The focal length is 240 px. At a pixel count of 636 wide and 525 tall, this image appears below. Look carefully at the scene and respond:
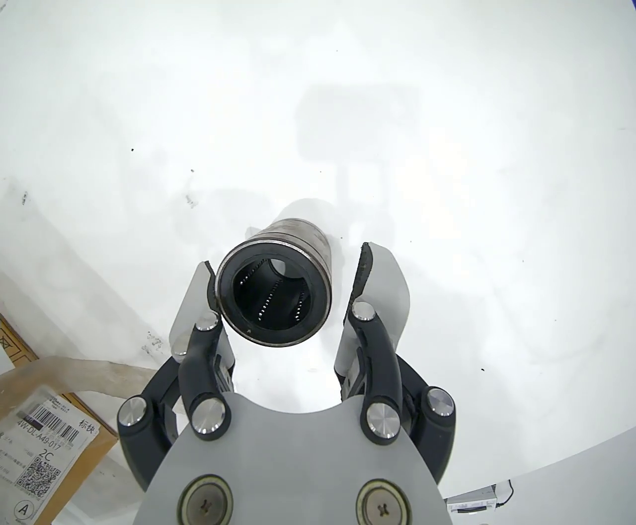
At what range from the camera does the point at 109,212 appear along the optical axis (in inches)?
7.10

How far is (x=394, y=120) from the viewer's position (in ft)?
0.465

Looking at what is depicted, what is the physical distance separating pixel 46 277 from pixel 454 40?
1.179 ft

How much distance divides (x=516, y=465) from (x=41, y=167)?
0.486 metres

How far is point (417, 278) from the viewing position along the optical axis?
16.5cm

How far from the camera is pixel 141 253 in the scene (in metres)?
0.186

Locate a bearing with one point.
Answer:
[276,284]

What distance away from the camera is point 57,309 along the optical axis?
212mm

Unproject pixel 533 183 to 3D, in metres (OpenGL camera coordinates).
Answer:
(0.148, 0.048, -0.141)

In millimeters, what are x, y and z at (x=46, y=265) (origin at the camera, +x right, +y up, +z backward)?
(-227, -7, -201)

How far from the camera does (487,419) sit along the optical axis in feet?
0.612

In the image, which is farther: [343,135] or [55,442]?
[55,442]

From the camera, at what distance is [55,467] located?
0.195 meters

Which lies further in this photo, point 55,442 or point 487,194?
point 55,442

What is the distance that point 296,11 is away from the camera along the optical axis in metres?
0.132

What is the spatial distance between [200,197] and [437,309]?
189 mm

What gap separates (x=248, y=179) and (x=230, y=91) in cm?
5.5
